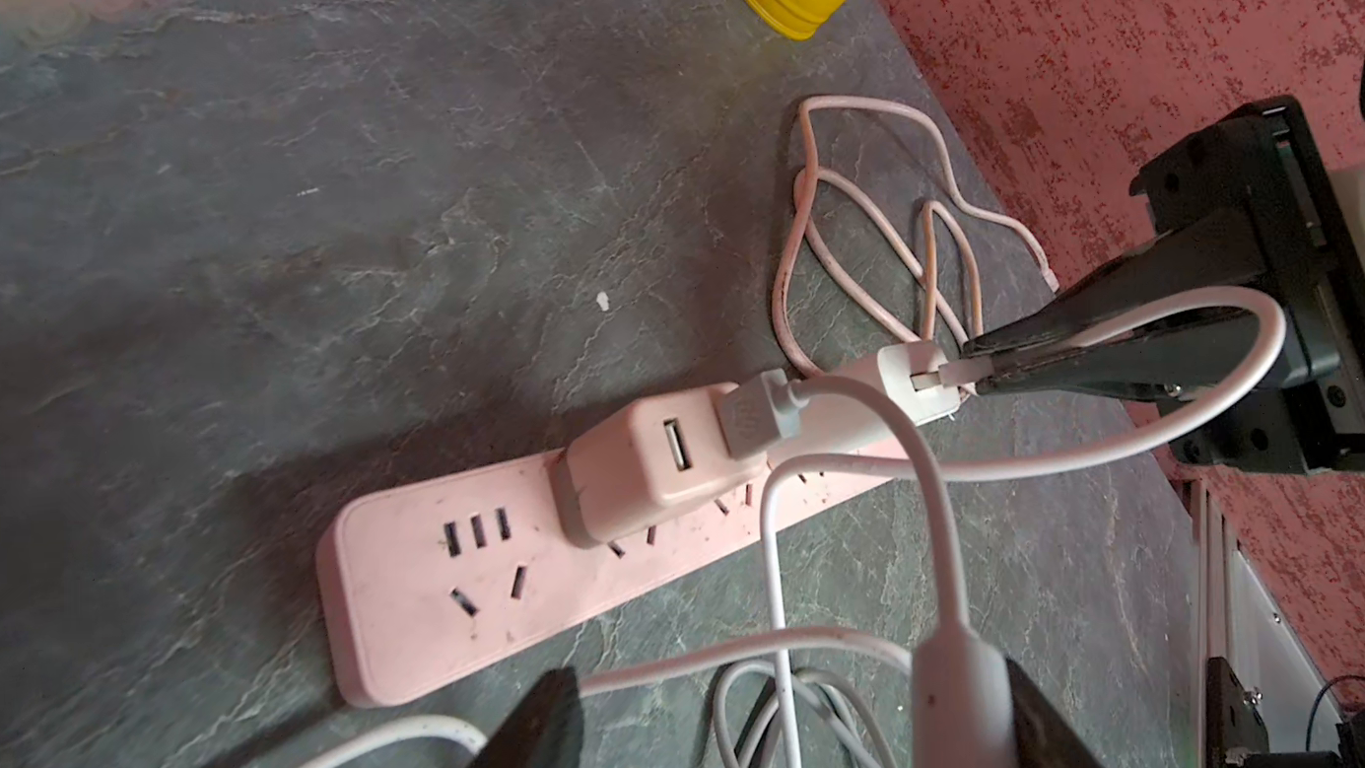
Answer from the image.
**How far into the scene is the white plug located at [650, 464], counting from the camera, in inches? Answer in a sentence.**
The white plug located at [650, 464] lies at roughly 6.1 in from the camera.

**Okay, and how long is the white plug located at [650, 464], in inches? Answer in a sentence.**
Measured along its longest side, the white plug located at [650, 464] is about 1.9 in.

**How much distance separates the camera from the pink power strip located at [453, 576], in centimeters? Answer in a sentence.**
Looking through the camera, the pink power strip located at [453, 576] is about 16.0 cm away.

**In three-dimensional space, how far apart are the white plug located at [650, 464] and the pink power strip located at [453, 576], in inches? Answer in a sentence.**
The direct distance between the white plug located at [650, 464] and the pink power strip located at [453, 576] works out to 2.2 in.

